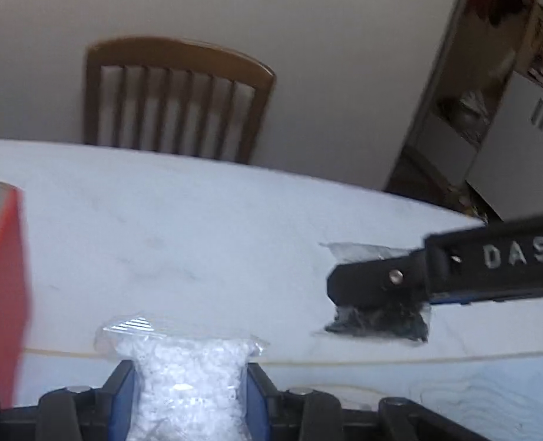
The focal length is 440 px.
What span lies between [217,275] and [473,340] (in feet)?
0.915

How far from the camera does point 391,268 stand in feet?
0.531

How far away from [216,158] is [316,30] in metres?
0.449

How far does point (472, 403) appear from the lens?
34.5cm

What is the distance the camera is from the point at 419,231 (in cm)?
57.2

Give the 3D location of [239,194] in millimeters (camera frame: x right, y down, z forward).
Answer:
(-36, -30, 505)

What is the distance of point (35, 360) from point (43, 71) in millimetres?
974

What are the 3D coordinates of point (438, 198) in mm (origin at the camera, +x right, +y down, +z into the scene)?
(1067, -156, 2660)

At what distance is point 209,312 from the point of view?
1.123 ft

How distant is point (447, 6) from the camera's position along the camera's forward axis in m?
1.143

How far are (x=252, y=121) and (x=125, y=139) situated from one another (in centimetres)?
32.4

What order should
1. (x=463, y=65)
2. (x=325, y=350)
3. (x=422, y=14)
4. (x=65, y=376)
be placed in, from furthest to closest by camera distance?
1. (x=463, y=65)
2. (x=422, y=14)
3. (x=325, y=350)
4. (x=65, y=376)

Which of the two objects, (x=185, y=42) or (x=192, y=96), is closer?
(x=185, y=42)

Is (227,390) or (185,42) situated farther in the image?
(185,42)

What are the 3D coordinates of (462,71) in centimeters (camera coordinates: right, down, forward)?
(136.3, -105.1, 275.2)

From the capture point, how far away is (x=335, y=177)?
4.643 ft

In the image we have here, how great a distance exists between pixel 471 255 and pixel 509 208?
250.2cm

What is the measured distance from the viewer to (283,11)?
1.067m

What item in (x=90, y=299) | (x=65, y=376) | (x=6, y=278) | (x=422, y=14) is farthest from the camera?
(x=422, y=14)

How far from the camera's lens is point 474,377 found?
37.4 cm

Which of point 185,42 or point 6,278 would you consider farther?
point 185,42

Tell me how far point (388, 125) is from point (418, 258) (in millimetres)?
1284

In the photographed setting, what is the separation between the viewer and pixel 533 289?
0.340 feet
